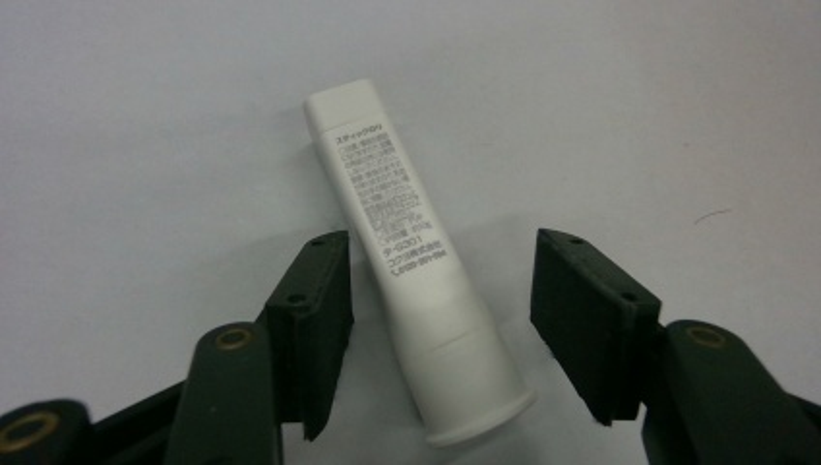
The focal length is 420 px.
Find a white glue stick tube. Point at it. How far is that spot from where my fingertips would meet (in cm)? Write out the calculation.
Where the fingertips would meet: pixel (448, 256), depth ≈ 11.2 cm
White glue stick tube: pixel (471, 392), depth ≈ 8.3 cm
Ahead = object depth - fingertip depth = 8.3 - 11.2 = -2.9 cm
Right of the fingertips ≈ 0.2 cm
Down from the fingertips ≈ 2.5 cm
Total distance = √(ahead² + right² + down²) = √((-2.9)² + 0.2² + 2.5²) = 3.8 cm
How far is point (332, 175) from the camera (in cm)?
10.3
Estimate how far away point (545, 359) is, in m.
0.110
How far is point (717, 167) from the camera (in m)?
0.136
